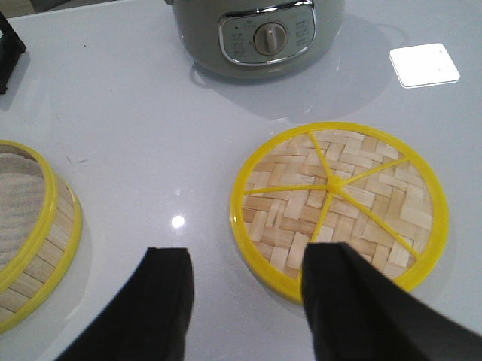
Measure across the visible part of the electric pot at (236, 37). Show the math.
Real size ≈ 21.1 cm
Opposite edges: (181, 39), (333, 39)
Size in the image = 333 − 181 = 152 px
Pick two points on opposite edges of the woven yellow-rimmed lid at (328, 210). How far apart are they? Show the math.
Real size ≈ 21.7 cm
Opposite edges: (231, 221), (444, 197)
Size in the image = √((444 − 231)² + (221 − 197)²) = 214 px
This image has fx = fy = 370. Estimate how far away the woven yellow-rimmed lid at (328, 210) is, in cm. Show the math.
Depth = focal length × real size / size in the image = 370 × 21.7 / 214 = 37.5 cm
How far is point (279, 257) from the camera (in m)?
0.359
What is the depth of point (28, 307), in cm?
37.3
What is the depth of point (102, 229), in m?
0.431
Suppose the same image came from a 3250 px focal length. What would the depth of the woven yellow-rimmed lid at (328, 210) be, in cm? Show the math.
Depth = focal length × real size / size in the image = 3250 × 21.7 / 214 = 329.6 cm
